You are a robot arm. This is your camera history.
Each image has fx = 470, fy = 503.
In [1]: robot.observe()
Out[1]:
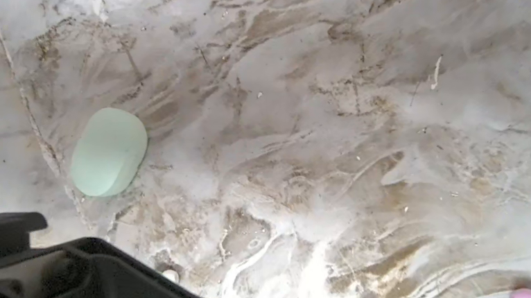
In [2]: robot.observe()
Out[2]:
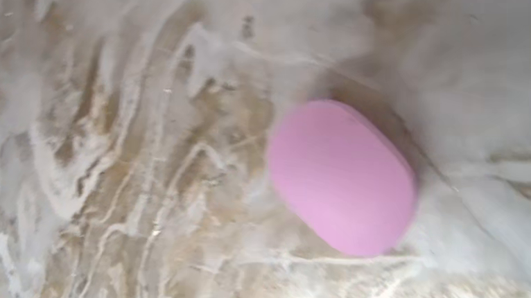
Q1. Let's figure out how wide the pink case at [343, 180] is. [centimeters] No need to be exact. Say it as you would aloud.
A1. Six centimetres.

